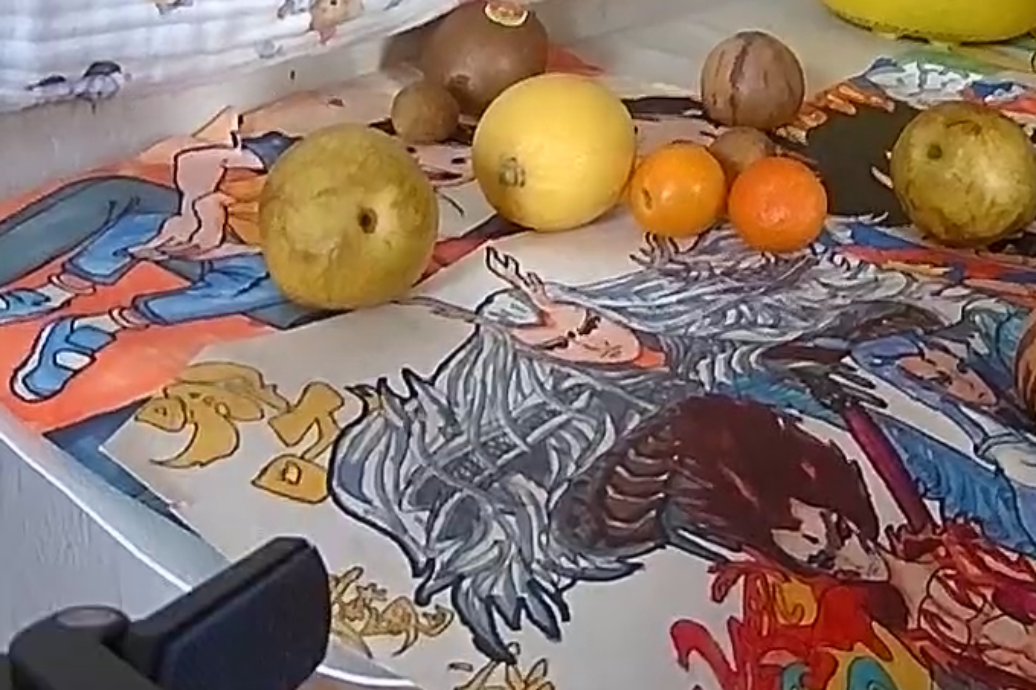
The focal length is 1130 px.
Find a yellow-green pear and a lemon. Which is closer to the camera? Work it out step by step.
Yellow-green pear: pixel (345, 217), depth ≈ 29.4 cm
Lemon: pixel (556, 151), depth ≈ 36.4 cm
Depths: 29.4 < 36.4
Closer: yellow-green pear
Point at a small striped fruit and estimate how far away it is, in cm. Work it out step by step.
Location: (751, 77)
Edge pixels: (699, 84), (806, 84)
Span in the image = 806 - 699 = 107 px
Real span ≈ 4.8 cm
Depth = focal length * real span / span in the image = 1130 * 4.8 / 107 = 50.7 cm
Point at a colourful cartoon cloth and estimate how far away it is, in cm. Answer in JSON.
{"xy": [618, 374], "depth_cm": 30.1}
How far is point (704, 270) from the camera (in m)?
0.364
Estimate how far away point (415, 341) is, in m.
0.307
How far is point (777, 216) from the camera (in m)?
0.378
